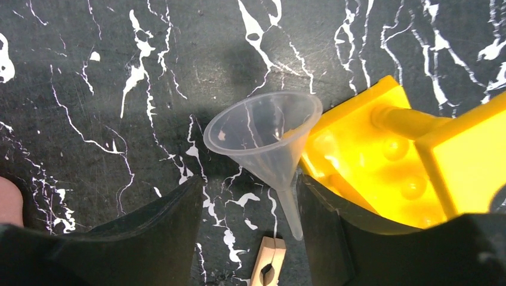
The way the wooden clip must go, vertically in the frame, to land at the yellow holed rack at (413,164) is up.
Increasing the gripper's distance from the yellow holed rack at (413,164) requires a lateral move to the left.
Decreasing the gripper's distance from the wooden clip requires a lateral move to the right.
